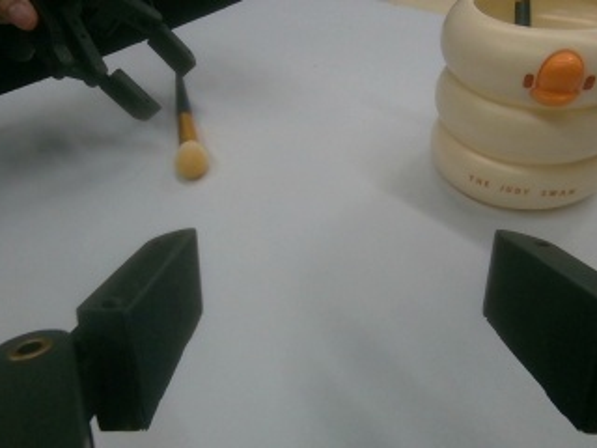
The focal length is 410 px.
From the camera, how far is the brush at pixel (187, 131)? Report lengths in m. Round it.
Answer: 0.32 m
whats closer to the camera the orange duck bill at pixel (556, 77) or the point at (581, 295)
Answer: the point at (581, 295)
So how far away from us is the point at (394, 84) in this picture? Report lengths in m. Round it.
Answer: 0.35 m
